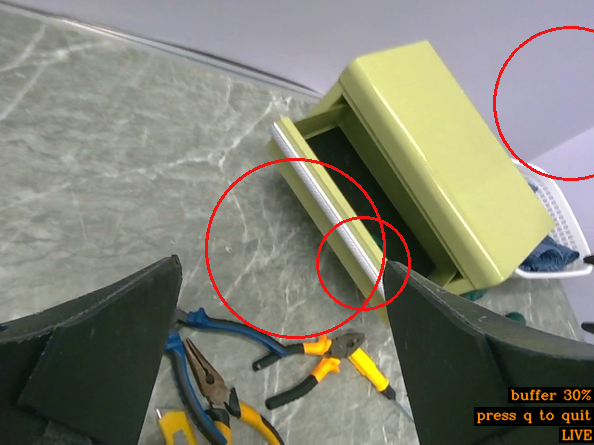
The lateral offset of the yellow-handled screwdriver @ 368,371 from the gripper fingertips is 0.093 m to the right.
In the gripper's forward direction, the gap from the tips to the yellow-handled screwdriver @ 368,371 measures 0.061 m.
